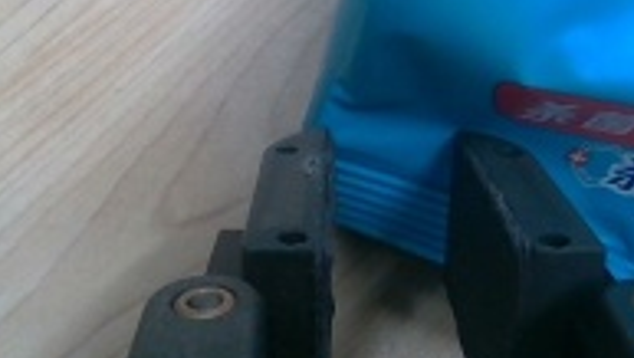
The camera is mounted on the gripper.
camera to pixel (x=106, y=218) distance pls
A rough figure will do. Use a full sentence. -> Pixel (x=106, y=218) lies at roughly 13 cm from the camera.
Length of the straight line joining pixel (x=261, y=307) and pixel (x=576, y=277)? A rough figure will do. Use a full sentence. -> The segment joining pixel (x=261, y=307) and pixel (x=576, y=277) has a length of 3 cm.
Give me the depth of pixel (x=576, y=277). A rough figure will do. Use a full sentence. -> From where the picture was taken, pixel (x=576, y=277) is about 7 cm away.
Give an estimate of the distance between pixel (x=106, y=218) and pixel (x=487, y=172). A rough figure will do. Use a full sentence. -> The actual distance between pixel (x=106, y=218) and pixel (x=487, y=172) is close to 7 cm.
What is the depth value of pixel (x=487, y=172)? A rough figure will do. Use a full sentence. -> Seen from the camera, pixel (x=487, y=172) lies at a depth of 9 cm.
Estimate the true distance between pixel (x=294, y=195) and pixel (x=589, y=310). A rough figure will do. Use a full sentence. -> The actual distance between pixel (x=294, y=195) and pixel (x=589, y=310) is close to 4 cm.
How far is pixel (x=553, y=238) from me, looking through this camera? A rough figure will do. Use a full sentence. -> In this image, the depth of pixel (x=553, y=238) is roughly 8 cm.
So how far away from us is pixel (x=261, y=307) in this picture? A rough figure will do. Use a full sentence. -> The z-distance from the camera to pixel (x=261, y=307) is 7 cm.
